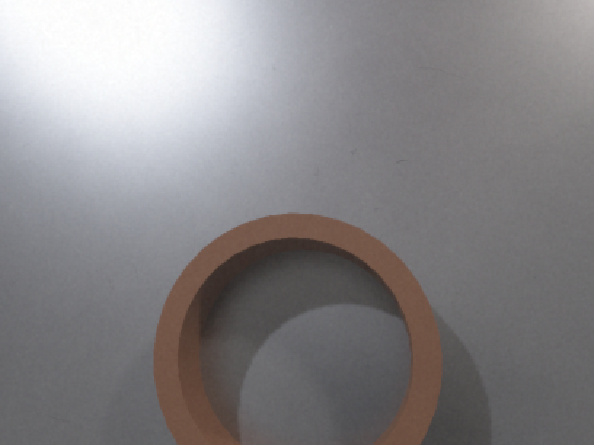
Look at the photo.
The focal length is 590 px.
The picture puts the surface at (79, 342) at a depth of 0.225 m.
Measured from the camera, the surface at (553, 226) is 0.209 m away.
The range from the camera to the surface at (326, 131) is 0.228 m.
